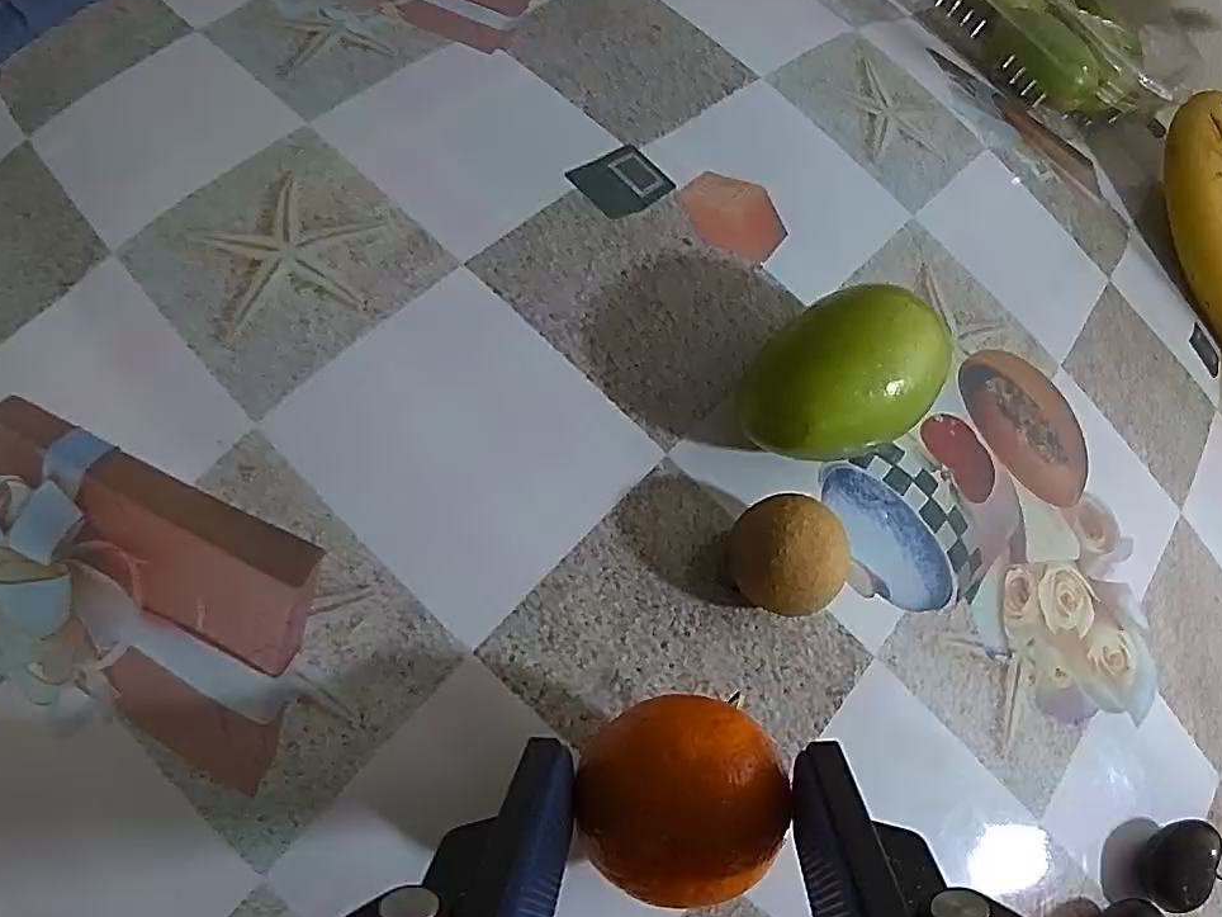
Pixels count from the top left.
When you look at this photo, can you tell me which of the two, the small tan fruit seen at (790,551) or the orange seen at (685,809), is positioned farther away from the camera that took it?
the small tan fruit
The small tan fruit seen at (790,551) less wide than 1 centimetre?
no
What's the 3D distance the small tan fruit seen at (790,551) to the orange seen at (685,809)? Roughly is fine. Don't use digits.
six centimetres
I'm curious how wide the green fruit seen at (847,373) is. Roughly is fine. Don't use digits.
three centimetres
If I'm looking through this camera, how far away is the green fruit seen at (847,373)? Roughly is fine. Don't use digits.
fifteen centimetres
